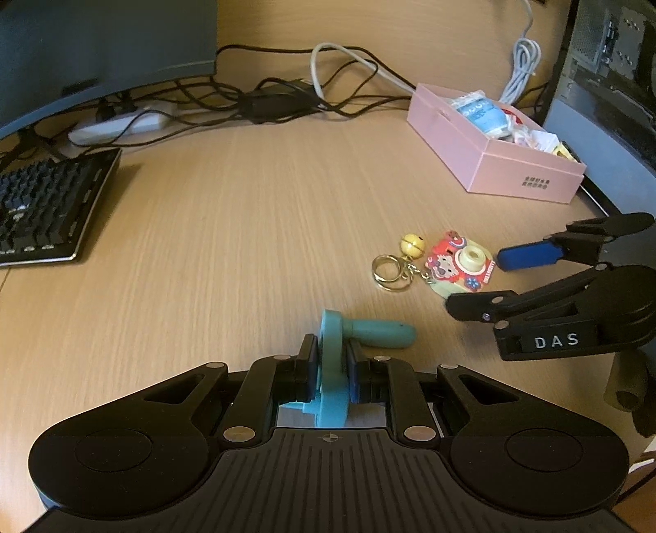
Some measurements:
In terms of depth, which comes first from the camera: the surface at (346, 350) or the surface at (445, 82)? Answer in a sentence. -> The surface at (346, 350) is in front.
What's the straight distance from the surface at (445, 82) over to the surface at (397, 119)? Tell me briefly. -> Just about 12.9 cm.
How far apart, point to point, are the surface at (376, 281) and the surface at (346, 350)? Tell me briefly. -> approx 8.5 cm
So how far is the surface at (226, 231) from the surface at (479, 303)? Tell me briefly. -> Around 18.7 cm.
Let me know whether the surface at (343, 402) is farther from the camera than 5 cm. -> yep
